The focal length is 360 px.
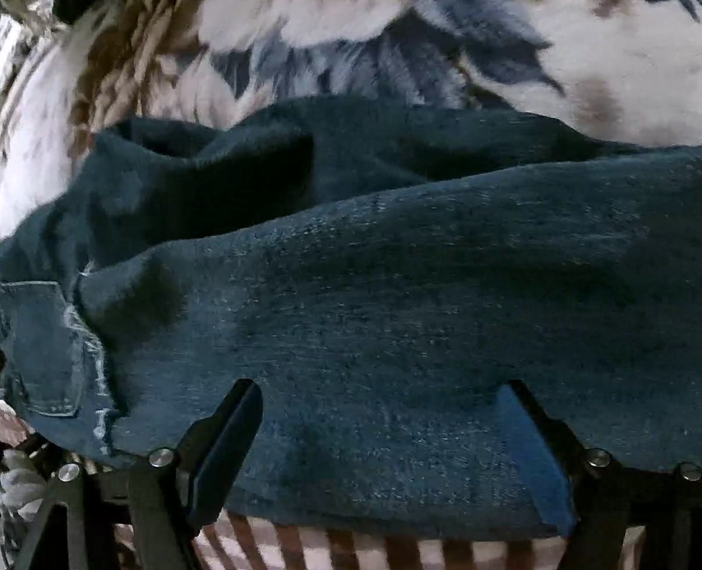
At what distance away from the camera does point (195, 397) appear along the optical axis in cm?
14.6

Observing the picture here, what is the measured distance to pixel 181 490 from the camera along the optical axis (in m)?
0.07

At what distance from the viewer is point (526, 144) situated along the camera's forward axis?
0.10 m

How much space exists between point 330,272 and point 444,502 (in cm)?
9.0

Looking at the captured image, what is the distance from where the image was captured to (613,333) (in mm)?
95

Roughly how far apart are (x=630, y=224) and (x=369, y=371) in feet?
0.34

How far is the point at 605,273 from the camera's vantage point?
0.09 meters

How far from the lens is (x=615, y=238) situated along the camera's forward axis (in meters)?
0.09

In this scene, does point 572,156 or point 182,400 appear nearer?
point 572,156

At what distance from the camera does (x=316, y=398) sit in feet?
0.42

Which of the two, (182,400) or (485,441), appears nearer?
(485,441)

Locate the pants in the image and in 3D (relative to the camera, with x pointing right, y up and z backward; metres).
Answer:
(438, 301), at (0.028, -0.005, -0.111)

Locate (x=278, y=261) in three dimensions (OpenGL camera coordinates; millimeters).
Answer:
(-25, 8, -119)

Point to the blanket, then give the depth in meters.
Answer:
(496,0), 0.105 meters

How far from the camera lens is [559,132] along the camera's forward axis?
102 mm

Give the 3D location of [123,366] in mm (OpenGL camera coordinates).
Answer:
(-128, -45, -165)

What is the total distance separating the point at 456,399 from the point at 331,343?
0.156ft

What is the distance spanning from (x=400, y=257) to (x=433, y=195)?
0.02m
